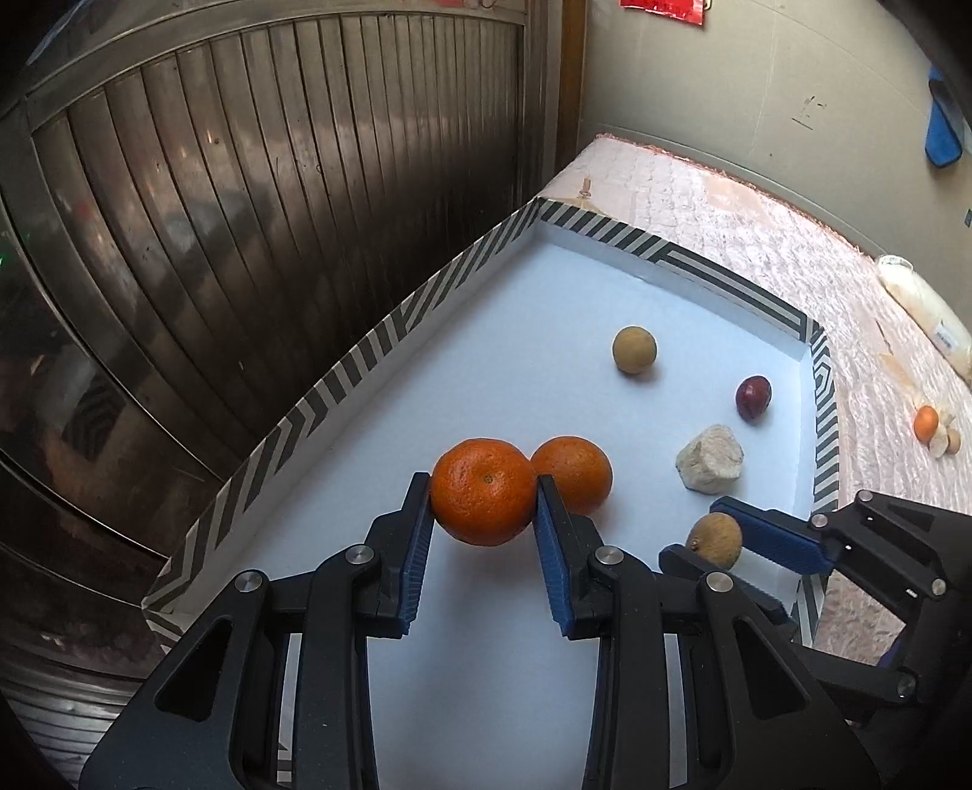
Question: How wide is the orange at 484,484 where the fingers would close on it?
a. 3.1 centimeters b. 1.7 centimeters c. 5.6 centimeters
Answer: a.

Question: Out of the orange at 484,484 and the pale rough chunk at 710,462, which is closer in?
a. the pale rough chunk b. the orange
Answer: b.

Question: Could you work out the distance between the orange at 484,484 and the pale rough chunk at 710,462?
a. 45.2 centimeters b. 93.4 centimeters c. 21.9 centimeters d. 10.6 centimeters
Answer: d.

